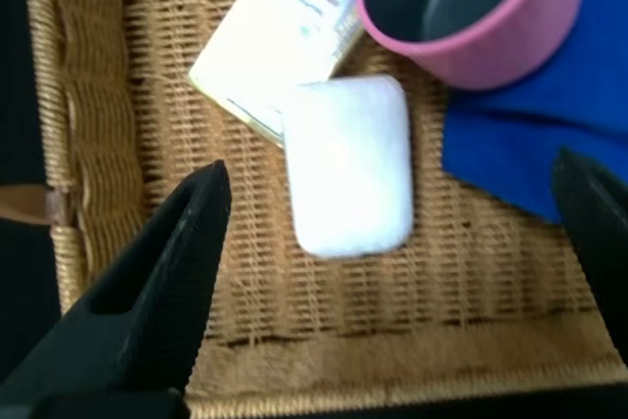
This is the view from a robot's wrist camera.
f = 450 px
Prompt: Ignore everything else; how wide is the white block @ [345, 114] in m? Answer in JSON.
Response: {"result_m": 0.060}

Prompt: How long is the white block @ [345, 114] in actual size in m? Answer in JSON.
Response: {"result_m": 0.087}

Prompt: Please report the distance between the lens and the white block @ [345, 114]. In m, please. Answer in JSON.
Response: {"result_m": 0.210}

